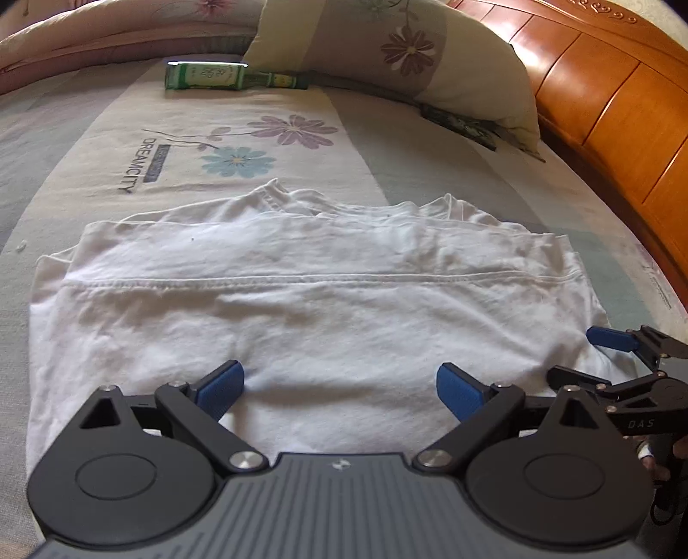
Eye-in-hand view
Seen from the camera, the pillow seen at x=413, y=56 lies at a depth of 471 millimeters.
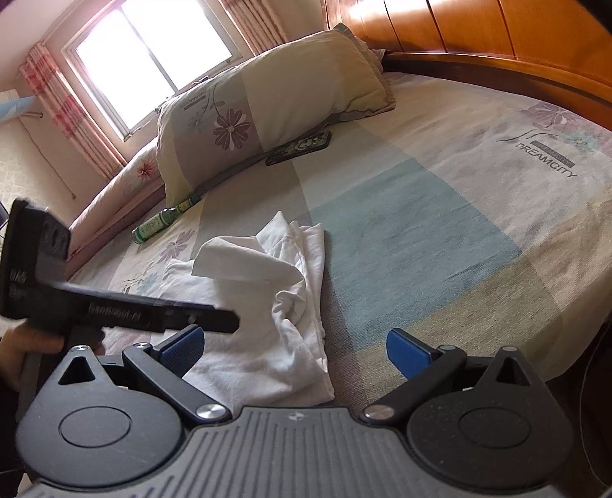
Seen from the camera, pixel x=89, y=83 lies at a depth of 1879 millimeters.
